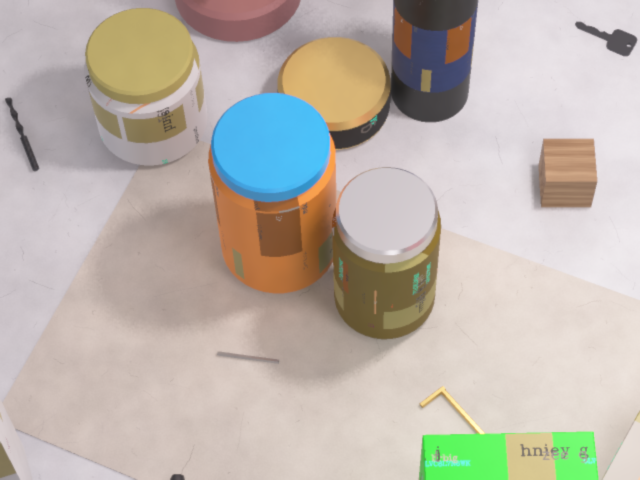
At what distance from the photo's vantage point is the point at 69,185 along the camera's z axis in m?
1.195

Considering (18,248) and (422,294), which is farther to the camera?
(18,248)

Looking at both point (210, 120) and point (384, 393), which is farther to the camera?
point (210, 120)

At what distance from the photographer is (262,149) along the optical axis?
3.404 ft

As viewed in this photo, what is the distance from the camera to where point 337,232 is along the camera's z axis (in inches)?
41.10

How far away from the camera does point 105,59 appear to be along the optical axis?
113.2 centimetres

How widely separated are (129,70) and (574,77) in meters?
0.347

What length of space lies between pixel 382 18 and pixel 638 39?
201mm

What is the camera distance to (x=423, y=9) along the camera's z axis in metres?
1.096

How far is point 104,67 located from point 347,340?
0.258m

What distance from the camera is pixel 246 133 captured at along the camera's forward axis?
104.4 cm

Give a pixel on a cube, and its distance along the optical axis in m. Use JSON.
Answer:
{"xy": [567, 172], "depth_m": 1.147}

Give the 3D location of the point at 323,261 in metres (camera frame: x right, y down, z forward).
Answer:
(0.002, 0.015, 1.128)

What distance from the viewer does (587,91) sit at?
1.226 metres

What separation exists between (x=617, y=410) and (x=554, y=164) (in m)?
0.183

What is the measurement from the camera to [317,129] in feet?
3.426

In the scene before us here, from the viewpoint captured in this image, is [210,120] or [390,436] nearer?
[390,436]

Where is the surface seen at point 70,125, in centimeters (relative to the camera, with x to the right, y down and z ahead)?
(-19.1, -8.7, 122.1)
